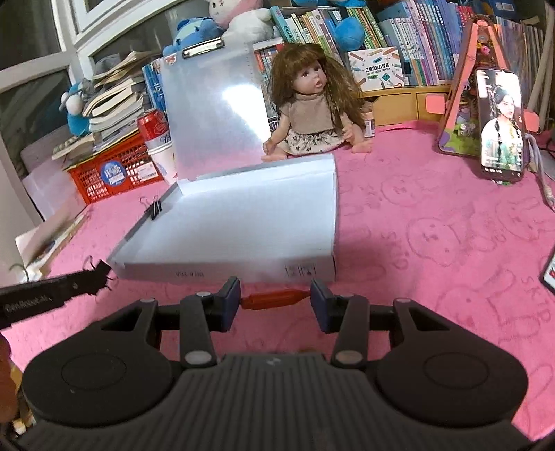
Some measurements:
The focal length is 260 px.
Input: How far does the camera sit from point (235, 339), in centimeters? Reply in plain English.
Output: The distance between the lens and point (235, 339) is 20.6 centimeters.
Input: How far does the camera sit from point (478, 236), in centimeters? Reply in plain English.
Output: The distance between the lens and point (478, 236) is 21.4 centimeters.
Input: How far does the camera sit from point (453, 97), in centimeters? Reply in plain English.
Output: The distance between the lens and point (453, 97) is 30.3 centimeters.
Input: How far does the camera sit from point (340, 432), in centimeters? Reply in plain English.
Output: The distance between the lens and point (340, 432) is 3.4 centimeters.
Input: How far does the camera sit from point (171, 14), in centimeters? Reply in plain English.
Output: The distance between the lens and point (171, 14) is 58.4 centimeters.
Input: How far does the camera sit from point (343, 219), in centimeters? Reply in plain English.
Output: The distance between the lens and point (343, 219) is 30.5 centimeters.
